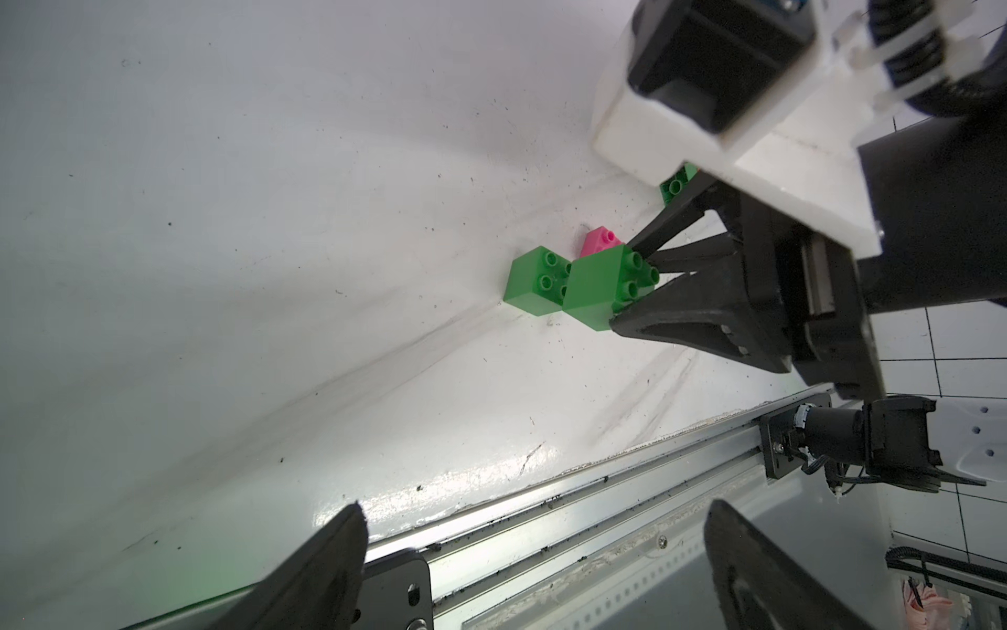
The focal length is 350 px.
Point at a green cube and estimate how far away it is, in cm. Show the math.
Pixel: (613, 276)
Edge pixels: (570, 314), (637, 253)
Size in the image = sqrt((637 - 570)**2 + (314 - 253)**2) = 91 px
True size ~ 4.9 cm
Depth = focal length * true size / size in the image = 350 * 4.9 / 91 = 18.8 cm
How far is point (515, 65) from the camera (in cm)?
28.7
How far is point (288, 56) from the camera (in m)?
0.20
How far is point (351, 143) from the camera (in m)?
0.21
